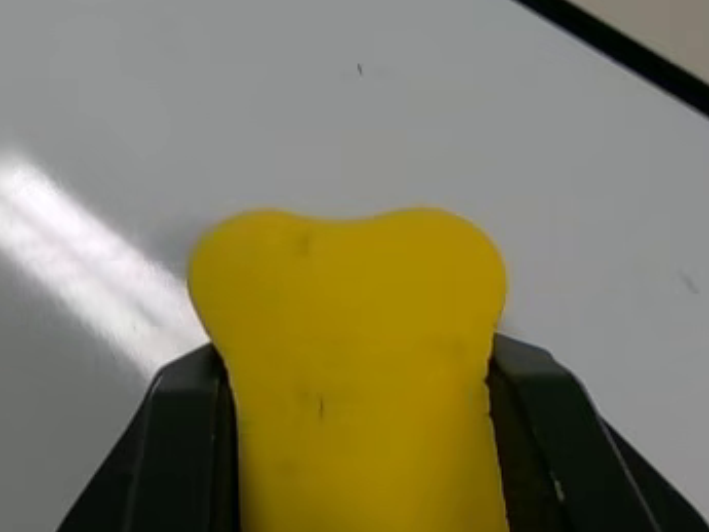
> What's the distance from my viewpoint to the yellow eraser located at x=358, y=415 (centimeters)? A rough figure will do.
8 cm
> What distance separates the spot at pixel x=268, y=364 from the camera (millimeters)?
85 mm
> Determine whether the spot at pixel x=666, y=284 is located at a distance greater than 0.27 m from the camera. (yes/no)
no
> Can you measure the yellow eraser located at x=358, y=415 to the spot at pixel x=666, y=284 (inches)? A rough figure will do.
2 in
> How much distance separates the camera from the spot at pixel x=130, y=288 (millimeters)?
110 mm
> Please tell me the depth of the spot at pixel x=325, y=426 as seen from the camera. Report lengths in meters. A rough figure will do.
0.08 m
